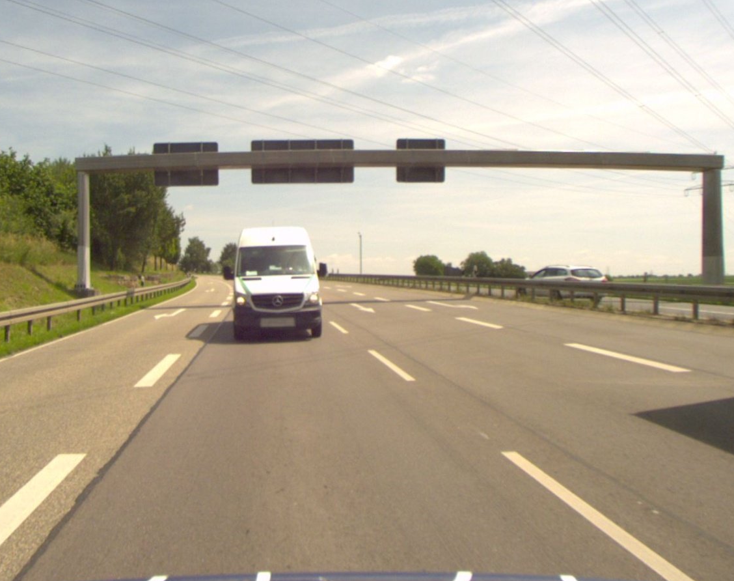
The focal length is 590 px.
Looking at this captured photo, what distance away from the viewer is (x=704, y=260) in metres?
29.9

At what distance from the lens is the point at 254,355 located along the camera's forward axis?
11.2 m

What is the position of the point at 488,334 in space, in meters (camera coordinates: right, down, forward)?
(2.62, 1.00, 14.41)

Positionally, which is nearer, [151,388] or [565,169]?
[151,388]

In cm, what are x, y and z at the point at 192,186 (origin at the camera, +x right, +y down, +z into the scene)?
(-831, -484, 2652)

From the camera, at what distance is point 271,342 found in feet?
43.5

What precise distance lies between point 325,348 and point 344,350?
47 cm

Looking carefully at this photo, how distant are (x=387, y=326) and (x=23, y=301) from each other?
1270 centimetres

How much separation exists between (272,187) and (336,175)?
3.06m

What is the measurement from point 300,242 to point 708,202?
22.9 metres

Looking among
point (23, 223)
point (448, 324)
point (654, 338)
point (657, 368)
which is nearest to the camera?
point (657, 368)

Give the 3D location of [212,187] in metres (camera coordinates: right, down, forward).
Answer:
(-7.35, -4.74, 26.61)

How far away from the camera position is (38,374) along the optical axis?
9.35 m

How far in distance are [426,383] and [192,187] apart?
20.9 metres

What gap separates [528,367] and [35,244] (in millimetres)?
23378

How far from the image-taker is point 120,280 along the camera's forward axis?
33.2 meters

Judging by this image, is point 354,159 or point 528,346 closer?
point 528,346

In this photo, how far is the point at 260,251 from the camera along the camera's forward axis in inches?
551

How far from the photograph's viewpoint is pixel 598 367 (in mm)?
9920

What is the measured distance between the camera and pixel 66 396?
7600 millimetres

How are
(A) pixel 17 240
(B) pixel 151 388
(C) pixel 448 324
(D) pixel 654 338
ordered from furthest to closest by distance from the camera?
(A) pixel 17 240
(C) pixel 448 324
(D) pixel 654 338
(B) pixel 151 388

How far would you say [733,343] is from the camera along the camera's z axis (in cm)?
1241

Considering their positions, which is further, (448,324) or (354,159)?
(354,159)
